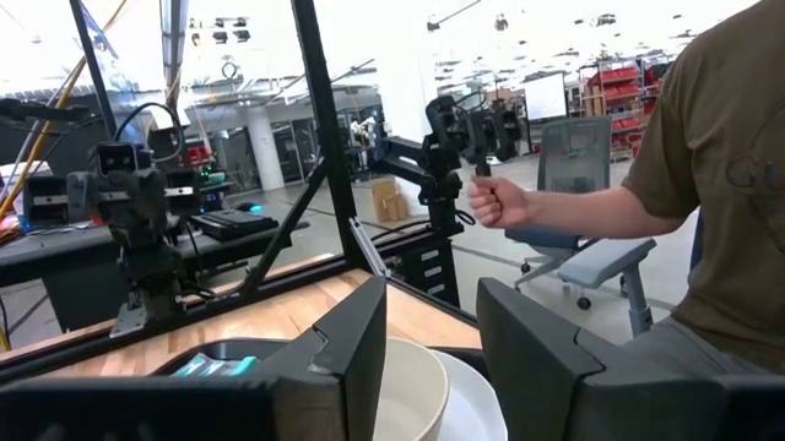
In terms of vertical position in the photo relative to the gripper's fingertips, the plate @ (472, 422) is further down.
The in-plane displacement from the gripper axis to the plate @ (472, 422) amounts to 0.06 m to the right and 0.23 m down.
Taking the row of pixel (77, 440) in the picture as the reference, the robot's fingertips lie above it.
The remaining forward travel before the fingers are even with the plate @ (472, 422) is 0.17 m.
